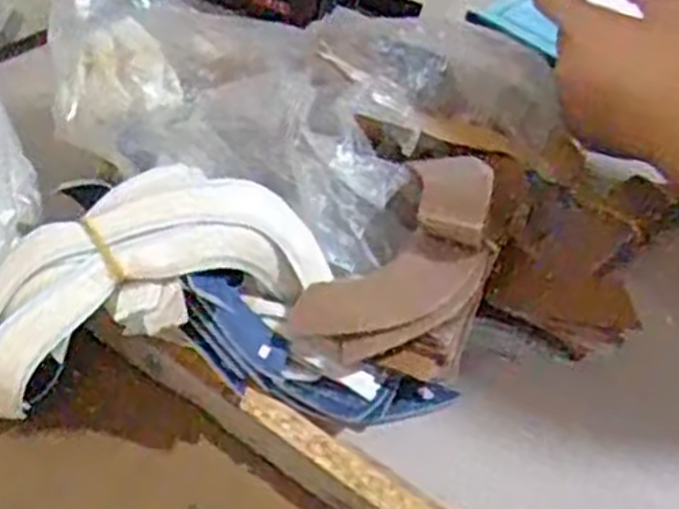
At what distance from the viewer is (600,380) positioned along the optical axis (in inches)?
19.46

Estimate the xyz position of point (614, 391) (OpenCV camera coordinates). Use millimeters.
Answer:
(136, 68, 492)

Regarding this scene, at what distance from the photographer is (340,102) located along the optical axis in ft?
1.602

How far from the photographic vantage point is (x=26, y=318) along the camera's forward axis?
1.361 feet

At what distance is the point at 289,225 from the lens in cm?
46.4

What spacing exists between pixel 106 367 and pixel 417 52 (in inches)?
11.40

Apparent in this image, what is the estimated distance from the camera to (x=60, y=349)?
0.424 metres

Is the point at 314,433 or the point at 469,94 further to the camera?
the point at 469,94

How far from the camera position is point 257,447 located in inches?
17.64

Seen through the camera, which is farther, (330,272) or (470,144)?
(470,144)

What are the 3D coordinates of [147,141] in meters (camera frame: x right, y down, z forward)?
(-0.104, -0.061, 0.511)

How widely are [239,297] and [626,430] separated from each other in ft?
0.660

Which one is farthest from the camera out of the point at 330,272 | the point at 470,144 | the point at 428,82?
the point at 428,82

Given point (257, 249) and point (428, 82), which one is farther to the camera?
point (428, 82)

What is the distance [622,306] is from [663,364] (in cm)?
3.6

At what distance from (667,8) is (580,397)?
252 millimetres

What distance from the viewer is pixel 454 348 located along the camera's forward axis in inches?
18.54

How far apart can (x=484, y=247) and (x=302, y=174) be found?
98mm

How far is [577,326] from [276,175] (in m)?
0.168

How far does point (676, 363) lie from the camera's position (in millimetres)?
525

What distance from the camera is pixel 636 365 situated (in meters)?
0.512

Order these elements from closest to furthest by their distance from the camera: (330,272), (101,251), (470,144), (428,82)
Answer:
(101,251) → (330,272) → (470,144) → (428,82)

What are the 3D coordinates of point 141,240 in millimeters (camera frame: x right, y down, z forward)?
(-90, -6, 431)
